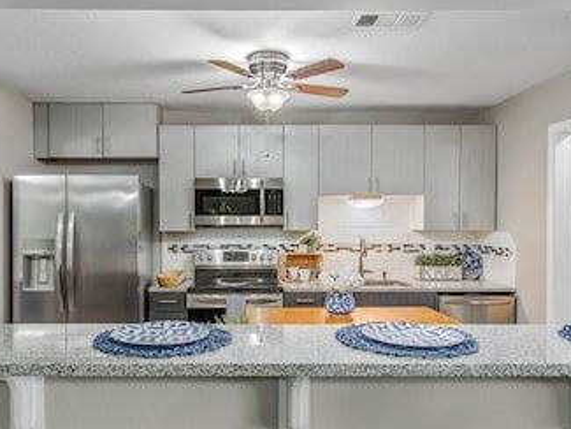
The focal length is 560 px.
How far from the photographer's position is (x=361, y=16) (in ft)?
9.07

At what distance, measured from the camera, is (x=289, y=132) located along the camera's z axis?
4757mm

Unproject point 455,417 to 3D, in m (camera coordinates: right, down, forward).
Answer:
(0.45, 0.55, 1.52)

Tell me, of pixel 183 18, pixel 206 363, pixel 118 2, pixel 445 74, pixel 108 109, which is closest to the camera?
pixel 206 363

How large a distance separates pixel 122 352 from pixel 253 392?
378 millimetres

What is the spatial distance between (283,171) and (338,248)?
0.90m

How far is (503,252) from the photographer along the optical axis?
4.67 meters

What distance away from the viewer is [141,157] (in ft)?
15.3

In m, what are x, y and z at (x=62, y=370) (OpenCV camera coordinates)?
(-0.51, 0.35, 1.24)

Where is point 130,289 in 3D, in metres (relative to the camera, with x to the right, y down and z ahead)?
(-1.17, 0.56, 4.13)

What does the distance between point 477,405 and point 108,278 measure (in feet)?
10.2

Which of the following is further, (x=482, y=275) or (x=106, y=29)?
(x=482, y=275)

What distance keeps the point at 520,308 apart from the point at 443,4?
3271 mm

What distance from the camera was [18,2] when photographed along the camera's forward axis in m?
1.60

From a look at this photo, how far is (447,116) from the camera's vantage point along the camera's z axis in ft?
17.1

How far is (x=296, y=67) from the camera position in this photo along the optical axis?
3.60 m

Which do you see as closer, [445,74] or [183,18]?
[183,18]

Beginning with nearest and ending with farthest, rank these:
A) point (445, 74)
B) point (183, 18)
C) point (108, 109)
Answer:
point (183, 18) < point (445, 74) < point (108, 109)

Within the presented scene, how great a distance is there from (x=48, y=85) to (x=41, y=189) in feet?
2.49

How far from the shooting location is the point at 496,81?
13.4 feet

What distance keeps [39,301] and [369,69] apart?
2.83 meters

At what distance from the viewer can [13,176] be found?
13.5 feet

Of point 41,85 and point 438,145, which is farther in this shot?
point 438,145
